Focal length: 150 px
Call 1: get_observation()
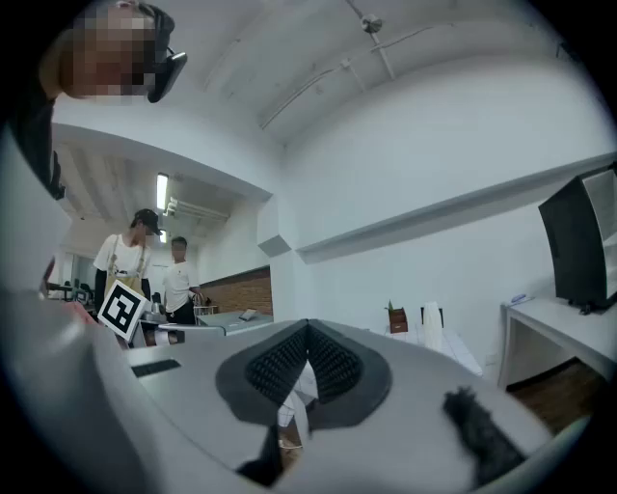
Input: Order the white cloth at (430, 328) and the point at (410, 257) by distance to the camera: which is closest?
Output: the white cloth at (430, 328)
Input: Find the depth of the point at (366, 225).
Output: about 103.9 cm
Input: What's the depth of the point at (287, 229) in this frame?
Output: about 146.7 cm
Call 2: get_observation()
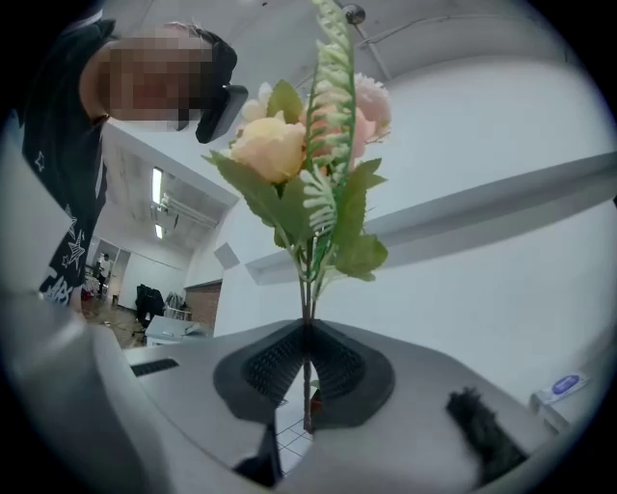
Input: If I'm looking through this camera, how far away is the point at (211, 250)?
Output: about 244.0 cm
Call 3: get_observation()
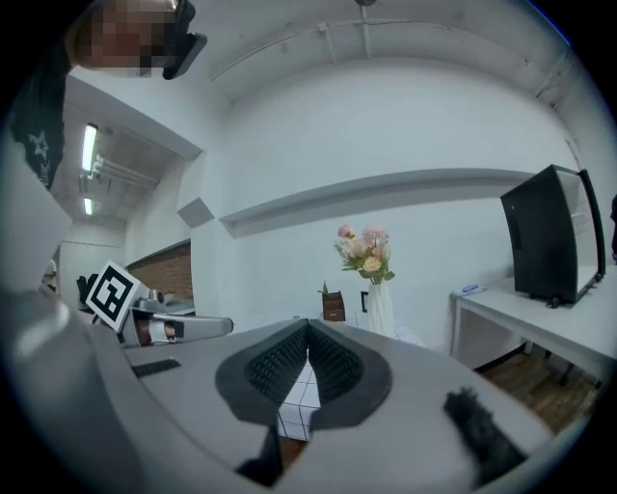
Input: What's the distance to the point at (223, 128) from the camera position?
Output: about 119.7 cm
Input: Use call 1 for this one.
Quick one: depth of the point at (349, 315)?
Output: about 115.4 cm
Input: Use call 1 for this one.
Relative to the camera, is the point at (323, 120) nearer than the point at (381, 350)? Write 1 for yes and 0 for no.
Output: 0
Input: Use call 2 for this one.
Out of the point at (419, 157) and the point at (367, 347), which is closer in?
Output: the point at (367, 347)
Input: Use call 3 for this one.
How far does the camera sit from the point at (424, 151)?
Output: about 64.3 cm
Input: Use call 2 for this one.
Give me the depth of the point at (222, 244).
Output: about 114.3 cm
